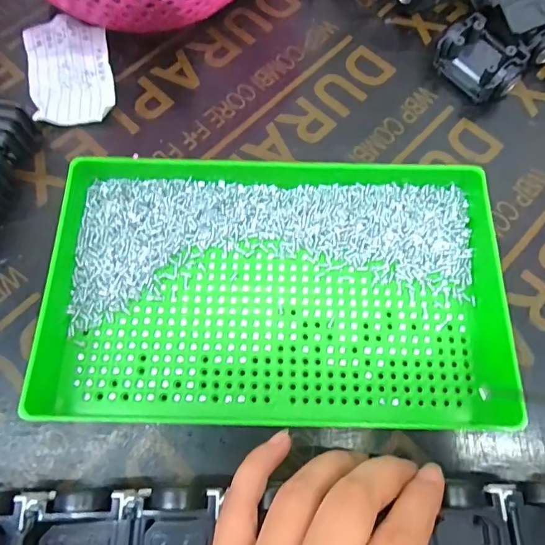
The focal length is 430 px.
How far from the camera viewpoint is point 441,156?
307 mm

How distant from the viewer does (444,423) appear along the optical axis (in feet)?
0.775

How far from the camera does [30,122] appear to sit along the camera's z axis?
297 mm

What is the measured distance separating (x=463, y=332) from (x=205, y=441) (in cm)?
16.0

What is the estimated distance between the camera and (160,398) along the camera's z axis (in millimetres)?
237

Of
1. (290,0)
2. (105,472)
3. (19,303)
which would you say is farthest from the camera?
(290,0)

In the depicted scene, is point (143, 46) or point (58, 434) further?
point (143, 46)

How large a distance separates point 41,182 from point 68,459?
18.1 cm

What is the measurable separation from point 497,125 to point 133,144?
264 millimetres

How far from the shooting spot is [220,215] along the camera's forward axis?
0.269m

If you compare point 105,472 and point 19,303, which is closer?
point 105,472

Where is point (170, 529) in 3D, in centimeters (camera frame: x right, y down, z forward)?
(-4.4, 11.1, 18.8)

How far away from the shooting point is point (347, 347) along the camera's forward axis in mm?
248

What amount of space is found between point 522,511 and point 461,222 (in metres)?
0.155

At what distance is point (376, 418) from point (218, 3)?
30.6 cm

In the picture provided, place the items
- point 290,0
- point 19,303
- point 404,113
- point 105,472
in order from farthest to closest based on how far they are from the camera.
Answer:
point 290,0
point 404,113
point 19,303
point 105,472

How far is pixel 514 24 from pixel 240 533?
1.236 feet

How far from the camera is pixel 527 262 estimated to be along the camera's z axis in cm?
28.2

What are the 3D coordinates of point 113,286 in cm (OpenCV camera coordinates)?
(-9.3, 0.8, 25.3)

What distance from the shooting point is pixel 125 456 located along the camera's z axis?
23.8 centimetres

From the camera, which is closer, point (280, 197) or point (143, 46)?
point (280, 197)

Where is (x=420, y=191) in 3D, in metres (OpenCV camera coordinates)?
(0.092, -0.050, 0.270)

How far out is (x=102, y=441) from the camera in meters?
0.240
